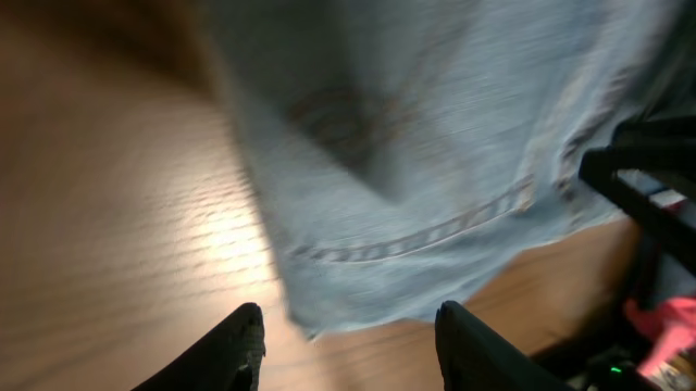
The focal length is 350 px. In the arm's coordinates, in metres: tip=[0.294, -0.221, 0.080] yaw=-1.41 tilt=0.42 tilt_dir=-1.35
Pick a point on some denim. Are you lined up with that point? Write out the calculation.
Denim: pixel (424, 108)
Spot straight below the gripper: (273, 192)
Gap right in the image ~ 0.078 m
Gap up in the image ~ 0.037 m
Image right, in the arm's axes = (cos(yaw), sin(yaw)) = (cos(-1.41), sin(-1.41)) = (0.160, -0.987)
Image up, in the arm's axes = (-sin(yaw), cos(yaw)) = (0.987, 0.160)
Move = gap right * image right + gap up * image up = 0.078 * (0.160, -0.987) + 0.037 * (0.987, 0.160) = (0.049, -0.071) m
Goal = tip + move = (0.294, -0.221) + (0.049, -0.071) = (0.343, -0.292) m
Length of the move = sqrt(0.049**2 + (-0.071)**2) = 0.086 m
Lined up (within 0.02 m)? 0.086 >= 0.02, so no
